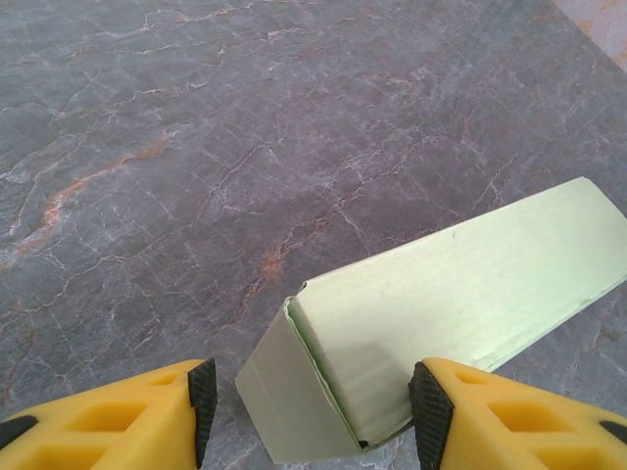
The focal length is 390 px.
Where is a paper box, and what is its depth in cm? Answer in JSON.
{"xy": [466, 294], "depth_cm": 11.5}
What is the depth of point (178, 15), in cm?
29.4
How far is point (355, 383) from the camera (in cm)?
9.3
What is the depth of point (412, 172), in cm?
28.4
